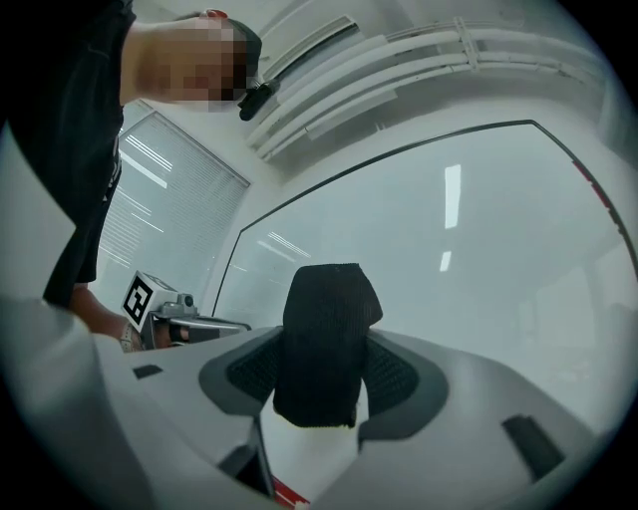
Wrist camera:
What depth would a depth sensor at the camera report for pixel (379, 229) in centimetres? Format: JSON

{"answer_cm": 26.4}

Find the distance between pixel (265, 125) and pixel (401, 185). Measure in centimetres. Format: JSON

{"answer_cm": 144.4}

Along the viewing direction, how far away is pixel (299, 123) in centimetres? Format: JSON

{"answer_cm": 104.0}

the camera and pixel (388, 176) less than 41 centimetres apart? Format: JSON

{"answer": true}

What's the depth to pixel (398, 309) in centimetres? Format: JSON

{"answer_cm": 19.2}

Can you tell me which is farther away, pixel (278, 379) or pixel (401, 185)? Format: JSON

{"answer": "pixel (401, 185)"}

What distance is pixel (265, 125) from the camera at in centimetres? Format: JSON

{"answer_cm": 105.7}

